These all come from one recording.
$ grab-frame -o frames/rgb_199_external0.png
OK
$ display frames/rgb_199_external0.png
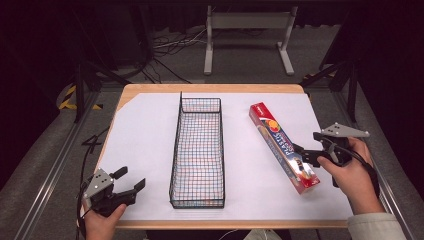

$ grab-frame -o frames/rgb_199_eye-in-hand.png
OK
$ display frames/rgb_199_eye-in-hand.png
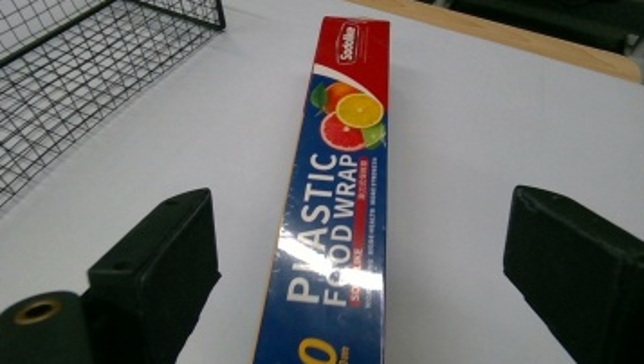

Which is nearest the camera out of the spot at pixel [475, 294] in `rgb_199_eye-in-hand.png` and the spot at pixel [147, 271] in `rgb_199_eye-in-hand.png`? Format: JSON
{"estimate": "spot at pixel [147, 271] in `rgb_199_eye-in-hand.png`"}

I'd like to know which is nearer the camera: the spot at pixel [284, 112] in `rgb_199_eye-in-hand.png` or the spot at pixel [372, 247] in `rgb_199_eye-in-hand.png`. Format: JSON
{"estimate": "spot at pixel [372, 247] in `rgb_199_eye-in-hand.png`"}

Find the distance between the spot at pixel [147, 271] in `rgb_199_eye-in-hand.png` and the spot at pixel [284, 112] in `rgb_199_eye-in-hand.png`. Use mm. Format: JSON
{"estimate_mm": 261}

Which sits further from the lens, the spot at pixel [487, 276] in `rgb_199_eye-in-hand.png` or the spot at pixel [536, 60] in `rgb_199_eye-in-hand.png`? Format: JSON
{"estimate": "spot at pixel [536, 60] in `rgb_199_eye-in-hand.png`"}

